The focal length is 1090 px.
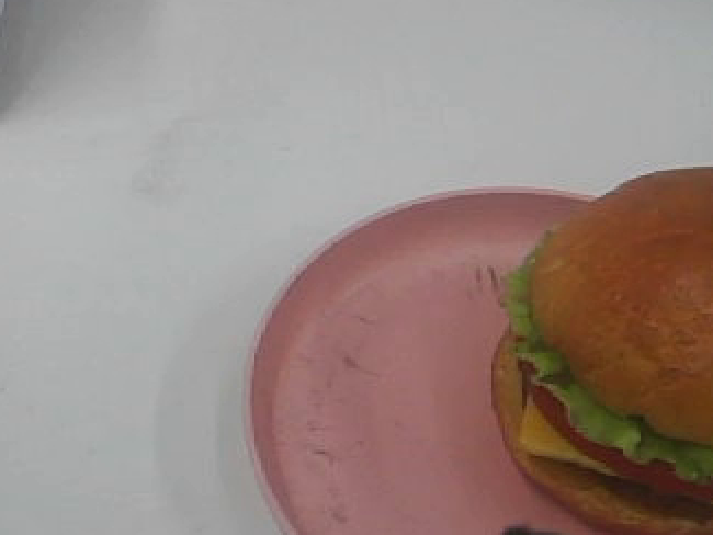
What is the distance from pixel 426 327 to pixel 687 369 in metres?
0.134

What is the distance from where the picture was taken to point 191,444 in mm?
401

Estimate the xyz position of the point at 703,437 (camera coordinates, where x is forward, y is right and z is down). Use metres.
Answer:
(0.334, 0.100, 0.050)

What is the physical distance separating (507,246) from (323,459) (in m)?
0.125

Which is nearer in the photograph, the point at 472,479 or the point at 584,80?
the point at 472,479

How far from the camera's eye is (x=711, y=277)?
1.104ft

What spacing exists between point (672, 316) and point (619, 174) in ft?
0.634

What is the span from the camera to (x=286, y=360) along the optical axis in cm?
41.9

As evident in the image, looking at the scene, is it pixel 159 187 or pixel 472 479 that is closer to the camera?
pixel 472 479

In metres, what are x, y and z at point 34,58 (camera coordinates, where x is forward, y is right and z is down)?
(0.548, -0.163, -0.106)

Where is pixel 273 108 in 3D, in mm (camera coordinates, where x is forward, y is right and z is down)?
(534, -40, -77)

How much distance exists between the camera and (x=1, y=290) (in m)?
0.445

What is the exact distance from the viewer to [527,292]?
1.252 feet

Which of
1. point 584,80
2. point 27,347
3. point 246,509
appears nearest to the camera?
point 246,509

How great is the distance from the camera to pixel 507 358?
0.397m

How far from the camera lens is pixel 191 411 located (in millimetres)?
411

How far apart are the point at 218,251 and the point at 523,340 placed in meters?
0.152

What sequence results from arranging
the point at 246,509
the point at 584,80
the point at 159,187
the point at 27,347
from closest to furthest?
the point at 246,509, the point at 27,347, the point at 159,187, the point at 584,80

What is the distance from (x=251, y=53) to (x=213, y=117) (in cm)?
5.2

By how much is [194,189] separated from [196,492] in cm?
15.8

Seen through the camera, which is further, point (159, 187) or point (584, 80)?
point (584, 80)

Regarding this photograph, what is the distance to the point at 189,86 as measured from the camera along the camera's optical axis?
1.774ft

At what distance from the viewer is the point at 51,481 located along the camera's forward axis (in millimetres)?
386
